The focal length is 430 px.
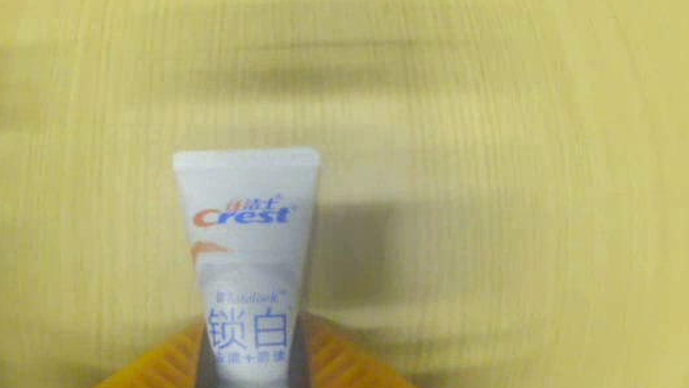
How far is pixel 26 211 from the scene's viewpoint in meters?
0.145

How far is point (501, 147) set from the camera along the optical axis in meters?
0.169

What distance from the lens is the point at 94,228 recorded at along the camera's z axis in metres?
0.148

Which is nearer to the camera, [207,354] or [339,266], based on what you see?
[207,354]

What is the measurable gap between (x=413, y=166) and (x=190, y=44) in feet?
0.357

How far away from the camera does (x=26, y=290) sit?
0.142 m

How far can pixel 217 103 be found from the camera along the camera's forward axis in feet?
0.519

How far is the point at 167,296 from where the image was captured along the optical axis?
0.494 ft

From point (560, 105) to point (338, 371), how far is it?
6.09 inches

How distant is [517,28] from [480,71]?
0.120 ft

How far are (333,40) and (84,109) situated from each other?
0.368ft

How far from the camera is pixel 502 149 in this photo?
169 millimetres

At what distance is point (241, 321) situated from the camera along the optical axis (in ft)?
0.422

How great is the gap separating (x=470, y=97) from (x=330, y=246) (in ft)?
0.293

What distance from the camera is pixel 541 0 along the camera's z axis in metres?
0.179

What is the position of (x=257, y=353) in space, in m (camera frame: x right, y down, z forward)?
(-0.026, 0.060, 0.129)

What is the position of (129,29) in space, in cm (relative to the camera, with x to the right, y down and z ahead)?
(-9.3, -8.2, 15.6)

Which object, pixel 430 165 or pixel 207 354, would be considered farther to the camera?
pixel 430 165

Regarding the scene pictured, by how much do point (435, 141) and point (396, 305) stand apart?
7.4 cm

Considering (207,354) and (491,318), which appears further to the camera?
(491,318)

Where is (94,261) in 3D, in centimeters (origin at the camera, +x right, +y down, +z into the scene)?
(-9.9, 3.4, 14.7)
